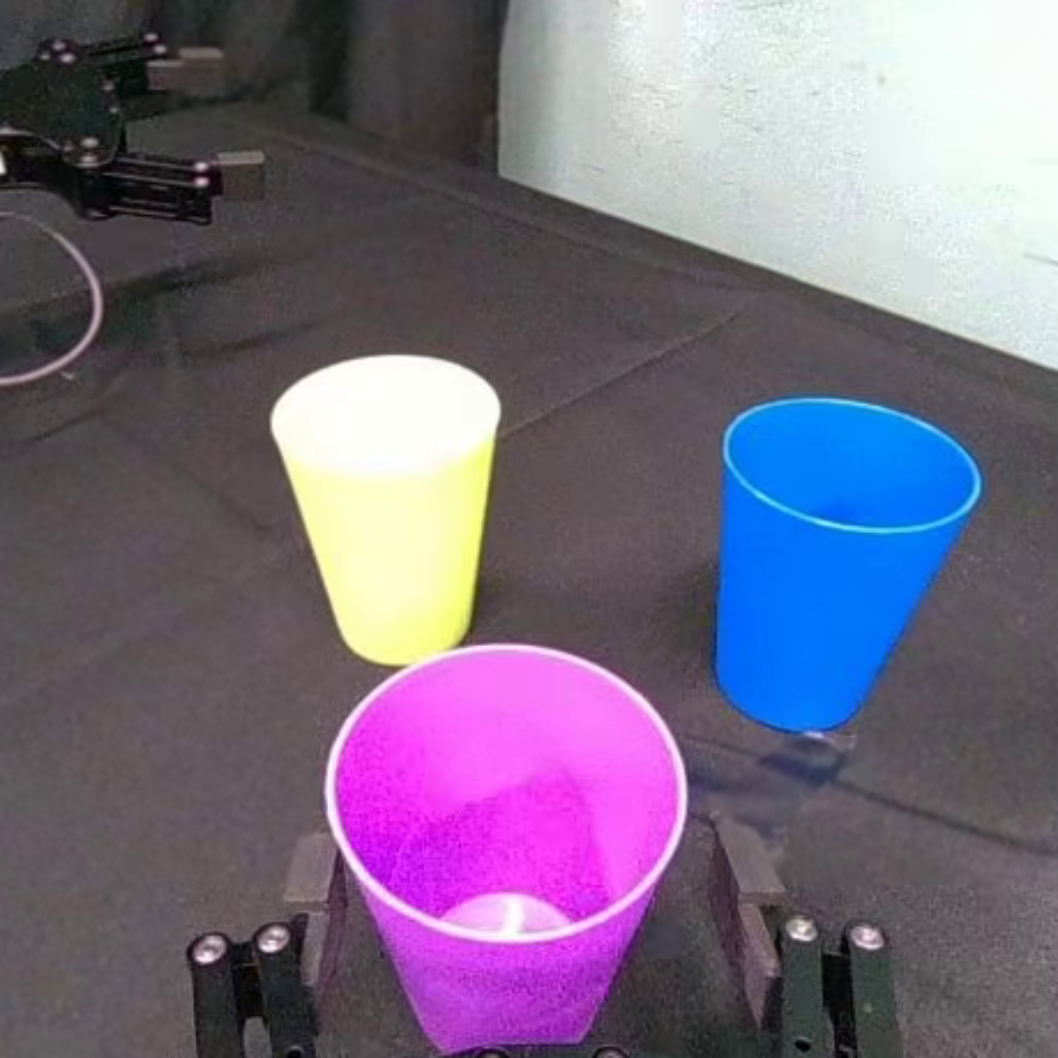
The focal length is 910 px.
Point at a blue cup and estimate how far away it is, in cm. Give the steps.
Position in the image: (847, 496)
Opposite edges: (842, 722), (855, 401)
Span in the image = sqrt((855 - 842)**2 + (722 - 401)**2) = 321 px
Real span ~ 9.3 cm
Distance from the camera = focal length * real span / span in the image = 910 * 9.3 / 321 = 26.4 cm
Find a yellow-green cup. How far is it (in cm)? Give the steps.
Position in the image: (386, 439)
Opposite edges: (306, 535), (490, 474)
Span in the image = sqrt((490 - 306)**2 + (535 - 474)**2) = 194 px
Real span ~ 5.6 cm
Distance from the camera = focal length * real span / span in the image = 910 * 5.6 / 194 = 26.3 cm
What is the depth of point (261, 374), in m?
0.44
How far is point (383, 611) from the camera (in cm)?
27.2
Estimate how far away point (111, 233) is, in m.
0.59
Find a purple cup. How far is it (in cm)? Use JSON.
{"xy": [503, 796], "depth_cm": 20.9}
